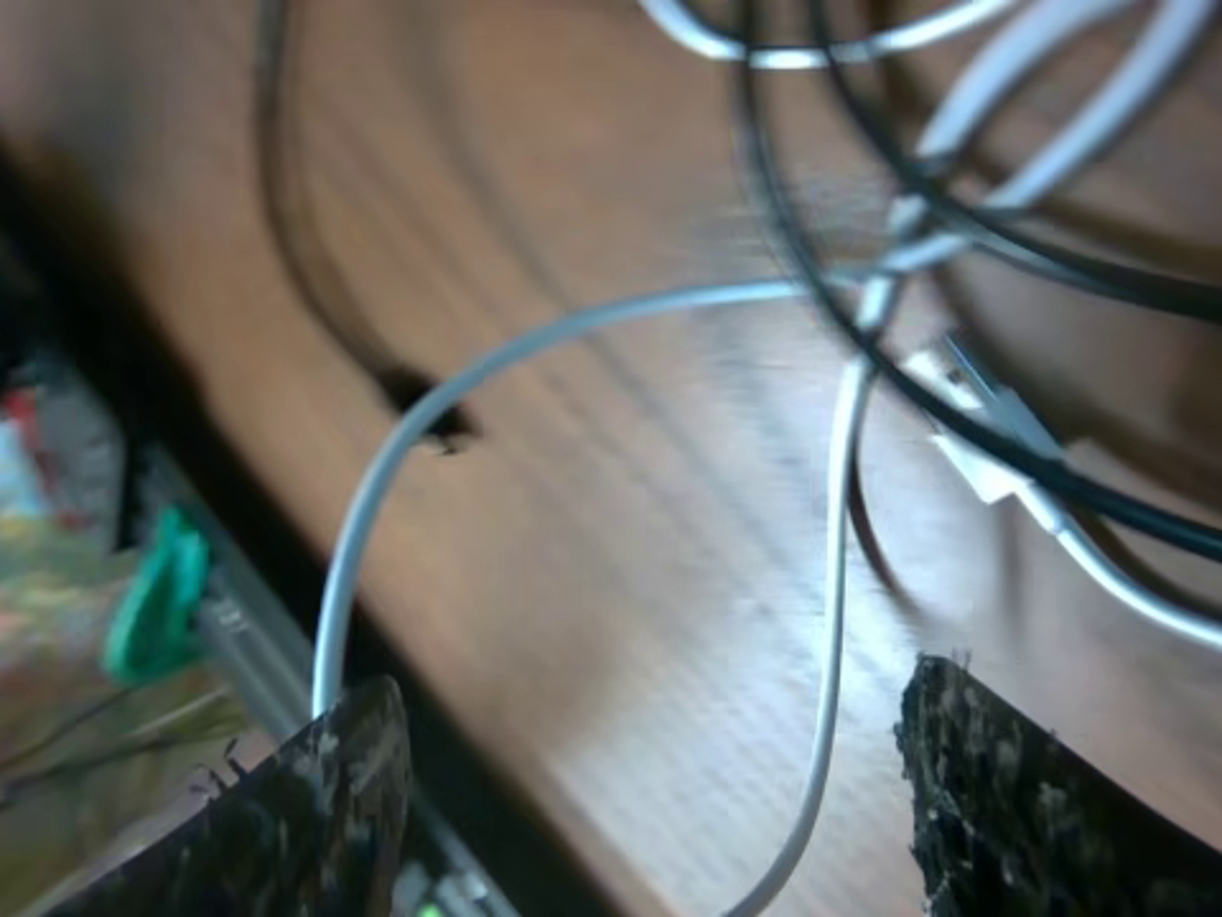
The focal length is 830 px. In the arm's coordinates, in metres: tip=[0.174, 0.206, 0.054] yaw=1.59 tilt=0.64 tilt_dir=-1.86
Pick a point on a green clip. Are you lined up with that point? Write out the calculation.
Green clip: pixel (156, 599)
Where the gripper would land if lowered straight down: (863, 573)
Offset right in the image ≈ -0.236 m
Offset up in the image ≈ -0.060 m
Image right, in the arm's axes = (cos(yaw), sin(yaw)) = (cos(1.59), sin(1.59)) = (-0.019, 1.000)
Image up, in the arm's axes = (-sin(yaw), cos(yaw)) = (-1.000, -0.019)
Move = offset right × image right + offset up × image up = -0.236 × (-0.019, 1.000) + (-0.060) × (-1.000, -0.019) = (0.064, -0.235) m
Goal = tip + move = (0.174, 0.206) + (0.064, -0.235) = (0.238, -0.029) m
Length of the move = √(0.064² + (-0.235)²) = 0.244 m
Lined up (within 0.02 m)? 0.244 ≥ 0.02, so no
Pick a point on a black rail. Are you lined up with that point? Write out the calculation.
Black rail: pixel (215, 574)
Where the gripper would land if lowered straight down: (863, 573)
Offset right in the image ≈ -0.214 m
Offset up in the image ≈ -0.049 m
Image right, in the arm's axes = (cos(yaw), sin(yaw)) = (cos(1.59), sin(1.59)) = (-0.019, 1.000)
Image up, in the arm's axes = (-sin(yaw), cos(yaw)) = (-1.000, -0.019)
Move = offset right × image right + offset up × image up = -0.214 × (-0.019, 1.000) + (-0.049) × (-1.000, -0.019) = (0.053, -0.213) m
Goal = tip + move = (0.174, 0.206) + (0.053, -0.213) = (0.227, -0.007) m
Length of the move = √(0.053² + (-0.213)²) = 0.219 m
Lined up (within 0.02 m)? 0.219 ≥ 0.02, so no
